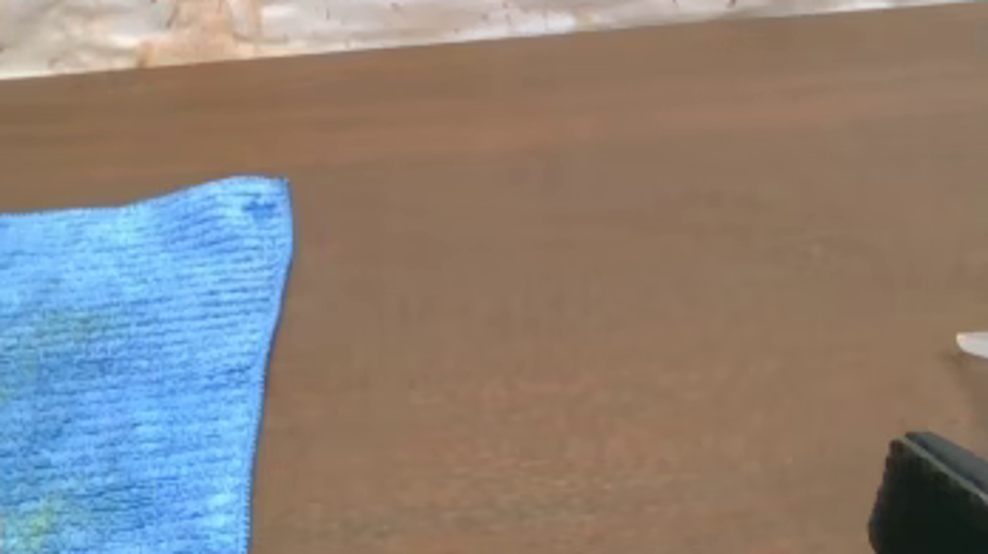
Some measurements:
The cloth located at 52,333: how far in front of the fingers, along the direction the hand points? Roughly 224 mm ahead of the tips.
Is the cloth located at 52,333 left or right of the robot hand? Confirmed: left.
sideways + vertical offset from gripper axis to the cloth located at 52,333 The gripper should go 162 mm left and 160 mm down.
